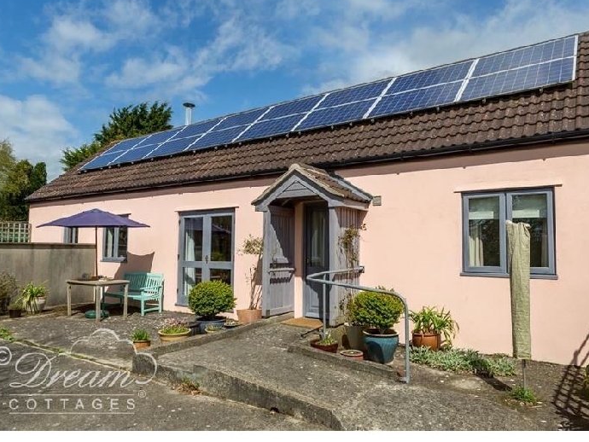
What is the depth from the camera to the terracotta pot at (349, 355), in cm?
703.1
